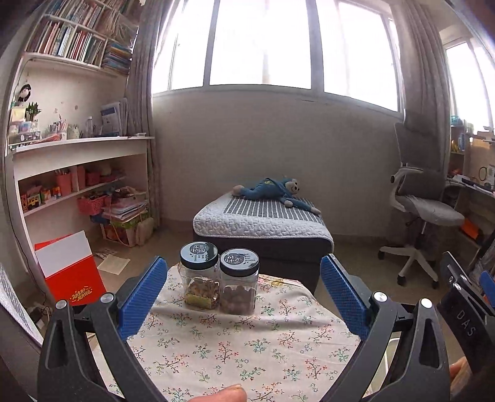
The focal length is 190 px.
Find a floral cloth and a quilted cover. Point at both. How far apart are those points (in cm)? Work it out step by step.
Floral cloth: pixel (289, 351), depth ≈ 32.5 cm
Quilted cover: pixel (212, 222), depth ≈ 74.8 cm
Offset across the image ≈ 34.3 cm
Depth offset = 74.8 - 32.5 = 42.3 cm
Distance = √(offset across the image² + depth offset²) = √(34.3² + 42.3²) = 54.5 cm
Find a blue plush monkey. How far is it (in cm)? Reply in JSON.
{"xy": [269, 189], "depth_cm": 98.4}
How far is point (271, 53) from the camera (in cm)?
102.4
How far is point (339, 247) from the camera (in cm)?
127.3
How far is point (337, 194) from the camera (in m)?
1.223
